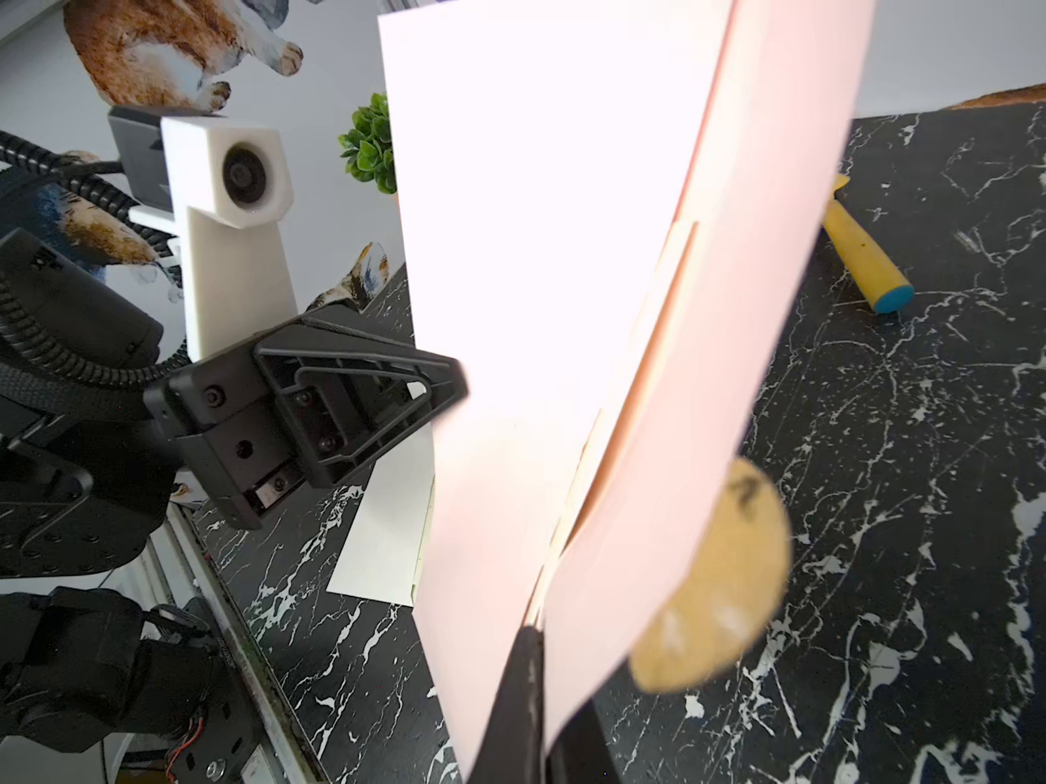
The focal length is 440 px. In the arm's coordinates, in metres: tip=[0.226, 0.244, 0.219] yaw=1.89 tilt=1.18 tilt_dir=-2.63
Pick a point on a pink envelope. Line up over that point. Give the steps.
Pink envelope: pixel (549, 102)
Spot straight below the gripper: (549, 647)
Gap right in the image ≈ 0.024 m
Gap up in the image ≈ 0.116 m
Image right, in the arm's axes = (cos(yaw), sin(yaw)) = (cos(1.89), sin(1.89)) = (-0.314, 0.949)
Image up, in the arm's axes = (-sin(yaw), cos(yaw)) = (-0.949, -0.314)
Move = gap right × image right + gap up × image up = 0.024 × (-0.314, 0.949) + 0.116 × (-0.949, -0.314) = (-0.118, -0.014) m
Target = tip + move = (0.226, 0.244) + (-0.118, -0.014) = (0.108, 0.230) m
Length of the move = √((-0.118)² + (-0.014)²) = 0.119 m
Lined up to begin with (within 0.02 m)? 0.119 ≥ 0.02, so no
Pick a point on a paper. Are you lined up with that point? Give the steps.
Paper: pixel (375, 570)
Spot straight below the gripper: (549, 647)
Gap right in the image ≈ -0.266 m
Gap up in the image ≈ 0.113 m
Image right, in the arm's axes = (cos(yaw), sin(yaw)) = (cos(1.89), sin(1.89)) = (-0.314, 0.949)
Image up, in the arm's axes = (-sin(yaw), cos(yaw)) = (-0.949, -0.314)
Move = gap right × image right + gap up × image up = -0.266 × (-0.314, 0.949) + 0.113 × (-0.949, -0.314) = (-0.024, -0.288) m
Target = tip + move = (0.226, 0.244) + (-0.024, -0.288) = (0.202, -0.044) m
Length of the move = √((-0.024)² + (-0.288)²) = 0.289 m
Lined up (within 0.02 m)? 0.289 ≥ 0.02, so no
